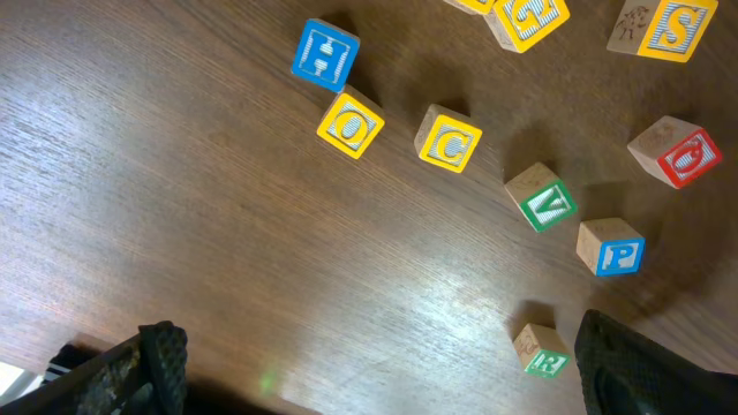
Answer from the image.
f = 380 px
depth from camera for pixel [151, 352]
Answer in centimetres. The depth is 7.8 centimetres.
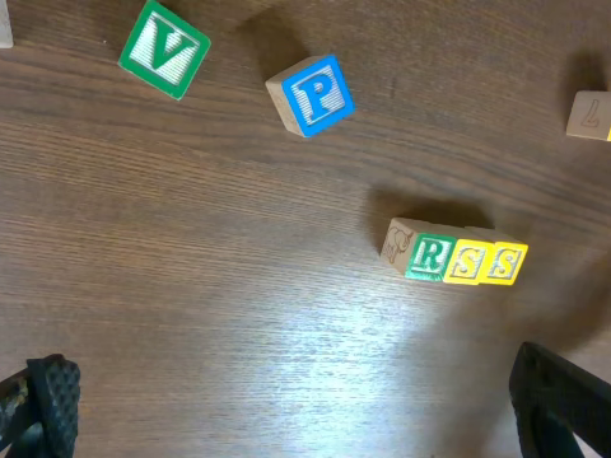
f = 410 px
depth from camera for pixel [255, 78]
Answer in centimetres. The depth is 21.9 centimetres.
